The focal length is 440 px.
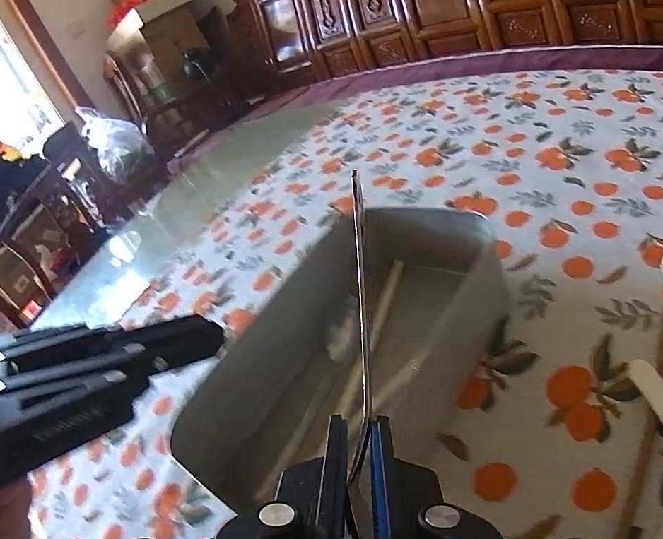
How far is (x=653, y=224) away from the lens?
0.810 feet

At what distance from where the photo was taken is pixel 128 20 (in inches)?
63.68

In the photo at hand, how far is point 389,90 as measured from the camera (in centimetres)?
72.8

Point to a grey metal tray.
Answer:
(474, 264)

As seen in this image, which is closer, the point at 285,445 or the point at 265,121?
the point at 285,445

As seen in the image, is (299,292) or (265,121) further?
(265,121)

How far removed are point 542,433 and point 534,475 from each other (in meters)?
0.023

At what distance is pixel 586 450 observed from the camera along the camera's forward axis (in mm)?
166

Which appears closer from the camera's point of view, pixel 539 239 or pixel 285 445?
pixel 285 445

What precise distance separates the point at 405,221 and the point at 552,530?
0.212 metres

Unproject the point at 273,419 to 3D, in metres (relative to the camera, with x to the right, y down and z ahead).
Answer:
(-0.038, 0.096, 0.268)

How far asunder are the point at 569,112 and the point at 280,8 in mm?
1562

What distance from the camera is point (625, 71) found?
1.489 feet

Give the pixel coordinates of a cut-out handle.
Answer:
(361, 299)

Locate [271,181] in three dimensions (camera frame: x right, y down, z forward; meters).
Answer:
(-0.086, -0.126, 0.607)

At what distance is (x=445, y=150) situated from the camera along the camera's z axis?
452 mm

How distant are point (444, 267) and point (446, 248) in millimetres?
19

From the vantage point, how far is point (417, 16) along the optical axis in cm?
124.0

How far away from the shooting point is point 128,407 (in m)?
0.128
